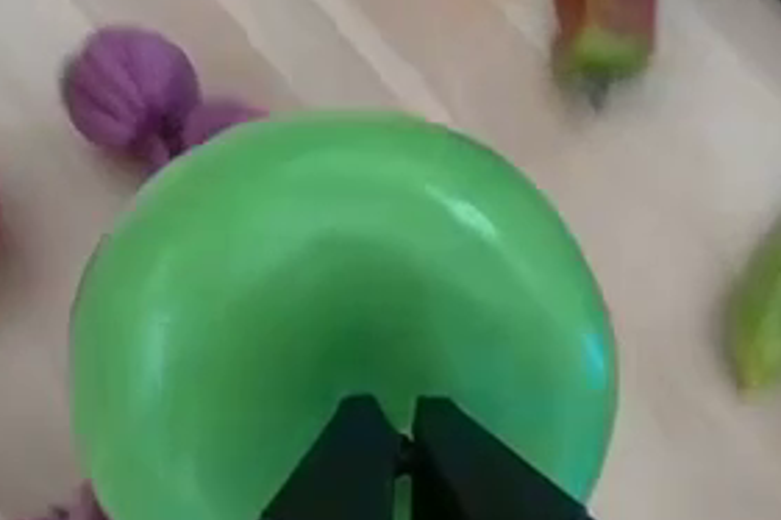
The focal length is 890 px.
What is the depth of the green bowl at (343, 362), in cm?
11.7
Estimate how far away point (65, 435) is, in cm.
33.3
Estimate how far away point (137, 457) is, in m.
0.11
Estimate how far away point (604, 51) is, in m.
0.34
